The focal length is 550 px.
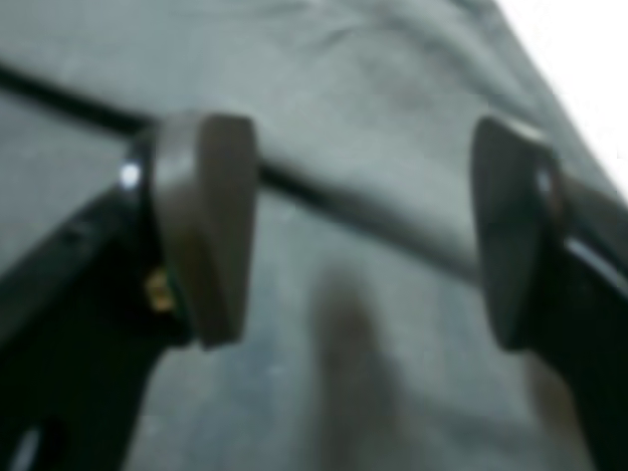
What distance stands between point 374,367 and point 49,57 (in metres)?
0.153

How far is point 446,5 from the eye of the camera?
6.54 inches

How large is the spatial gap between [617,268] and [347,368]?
0.107m

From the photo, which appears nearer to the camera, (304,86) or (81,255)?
(81,255)

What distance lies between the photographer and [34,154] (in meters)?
0.197

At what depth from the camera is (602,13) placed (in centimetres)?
15.3

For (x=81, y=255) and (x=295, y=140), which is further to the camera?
(x=295, y=140)

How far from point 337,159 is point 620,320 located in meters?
0.113

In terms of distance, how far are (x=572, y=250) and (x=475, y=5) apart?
115mm

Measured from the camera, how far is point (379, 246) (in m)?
0.167

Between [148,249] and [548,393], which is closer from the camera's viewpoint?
[148,249]

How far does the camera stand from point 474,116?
0.162 meters

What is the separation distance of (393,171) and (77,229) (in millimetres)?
104

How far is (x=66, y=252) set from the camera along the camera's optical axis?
3.10 inches

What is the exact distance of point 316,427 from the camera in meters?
0.168

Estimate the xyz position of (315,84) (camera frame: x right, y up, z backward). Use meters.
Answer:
(0.001, 0.048, -0.174)

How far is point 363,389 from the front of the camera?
166mm

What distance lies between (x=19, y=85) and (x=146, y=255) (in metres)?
0.150

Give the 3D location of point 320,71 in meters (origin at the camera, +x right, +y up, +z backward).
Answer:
(0.002, 0.053, -0.174)

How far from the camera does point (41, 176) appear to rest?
0.196m

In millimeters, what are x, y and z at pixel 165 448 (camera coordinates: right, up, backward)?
(-45, -65, -178)
